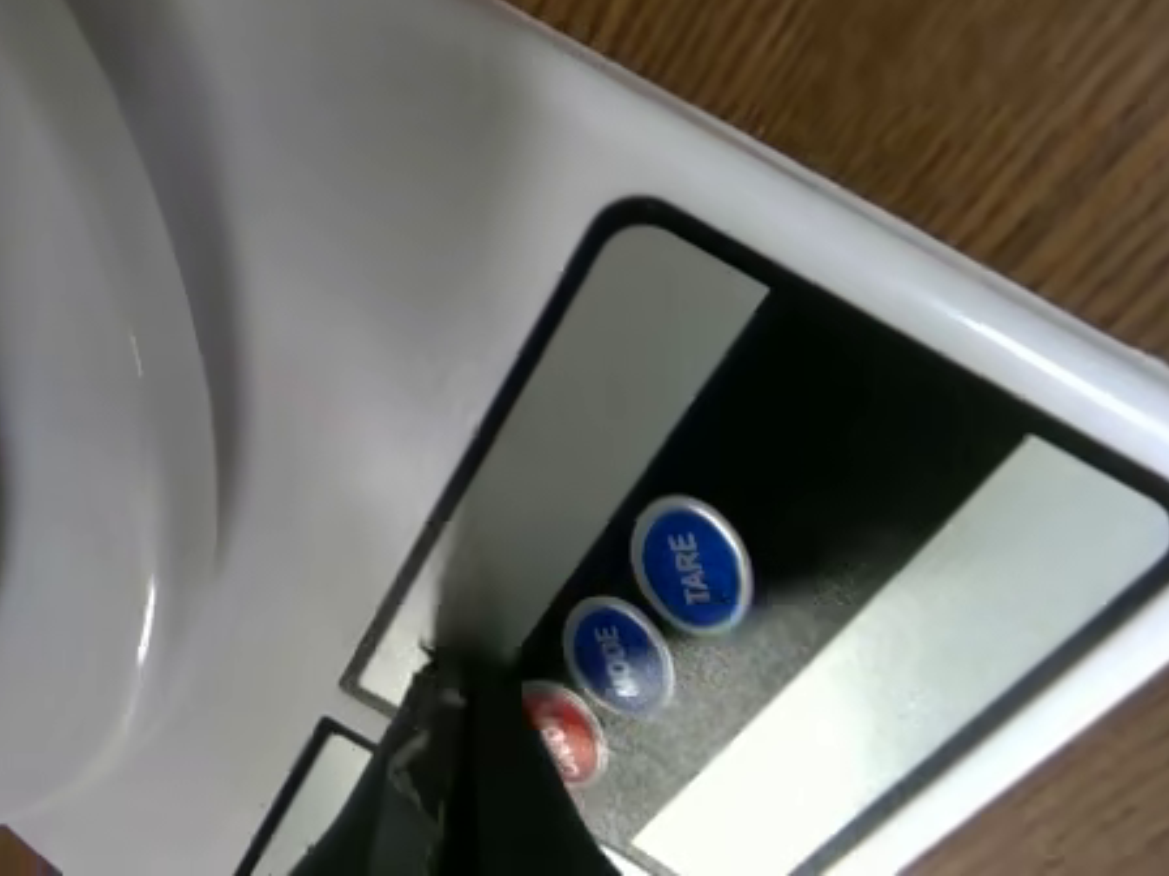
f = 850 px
width of the blue MODE button? Measure in inches. Answer in JSON.

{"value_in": 0.6}

How far off is the small white rectangular digital scale at column 898, row 280 from the blue MODE button at column 609, row 655? Measure in inches. Answer in JSON.

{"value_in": 1.8}

the depth at the blue MODE button? Measure in inches. Answer in JSON.

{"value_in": 3.5}

What's the camera depth reading for the small white rectangular digital scale? Measure in inches. Answer in JSON.

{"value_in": 2.6}

